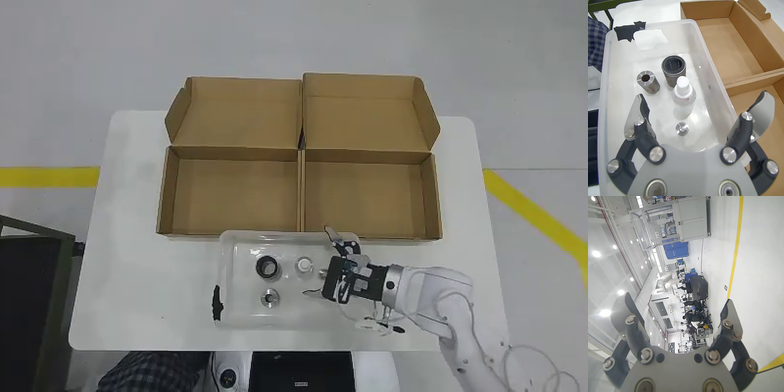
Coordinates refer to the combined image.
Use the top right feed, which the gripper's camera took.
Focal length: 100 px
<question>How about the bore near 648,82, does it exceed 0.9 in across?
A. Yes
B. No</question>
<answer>A</answer>
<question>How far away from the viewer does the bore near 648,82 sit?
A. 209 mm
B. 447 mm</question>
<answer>A</answer>
